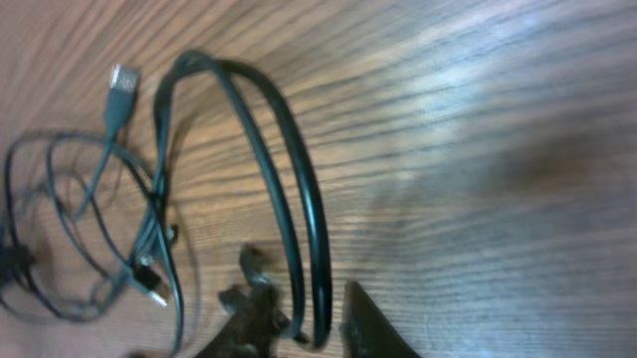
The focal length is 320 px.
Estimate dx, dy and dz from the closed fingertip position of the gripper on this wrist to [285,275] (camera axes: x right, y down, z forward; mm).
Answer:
(-16, 19, 82)

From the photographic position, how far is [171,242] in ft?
0.718

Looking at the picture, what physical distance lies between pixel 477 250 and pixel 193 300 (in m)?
0.182

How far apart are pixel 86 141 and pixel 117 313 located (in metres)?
0.146

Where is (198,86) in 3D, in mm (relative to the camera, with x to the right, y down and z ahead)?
(-66, -52, 183)

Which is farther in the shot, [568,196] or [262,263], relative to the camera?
[262,263]

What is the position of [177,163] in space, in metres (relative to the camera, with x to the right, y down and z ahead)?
(-0.087, -0.009, 0.202)

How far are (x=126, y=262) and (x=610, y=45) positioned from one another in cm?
29.5

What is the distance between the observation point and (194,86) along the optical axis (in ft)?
0.605

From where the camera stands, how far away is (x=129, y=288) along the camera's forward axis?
0.255 metres

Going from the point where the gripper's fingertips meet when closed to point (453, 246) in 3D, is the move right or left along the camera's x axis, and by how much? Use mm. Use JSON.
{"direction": "right", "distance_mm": 56}

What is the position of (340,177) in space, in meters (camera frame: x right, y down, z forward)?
(0.012, 0.000, 0.150)

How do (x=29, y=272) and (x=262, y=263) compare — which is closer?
(x=262, y=263)

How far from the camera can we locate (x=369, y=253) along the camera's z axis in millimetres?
149

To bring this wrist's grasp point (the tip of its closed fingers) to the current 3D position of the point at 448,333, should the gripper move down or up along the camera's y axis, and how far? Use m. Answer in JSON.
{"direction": "down", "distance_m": 0.033}

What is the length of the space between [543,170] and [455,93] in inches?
1.61

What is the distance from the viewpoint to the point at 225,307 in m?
0.201

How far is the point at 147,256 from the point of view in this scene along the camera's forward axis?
0.233m

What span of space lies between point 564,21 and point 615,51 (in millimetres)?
17

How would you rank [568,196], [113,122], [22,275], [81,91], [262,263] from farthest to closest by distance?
[22,275] > [81,91] > [113,122] > [262,263] > [568,196]

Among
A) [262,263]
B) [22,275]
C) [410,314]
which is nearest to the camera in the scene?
[410,314]

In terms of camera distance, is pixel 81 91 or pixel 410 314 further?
pixel 81 91

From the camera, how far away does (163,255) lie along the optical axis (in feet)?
0.684

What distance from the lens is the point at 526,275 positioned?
12.0 centimetres

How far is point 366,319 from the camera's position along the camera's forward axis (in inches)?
2.65

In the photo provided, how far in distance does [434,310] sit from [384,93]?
0.314 ft

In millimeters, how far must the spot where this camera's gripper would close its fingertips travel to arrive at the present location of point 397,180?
65
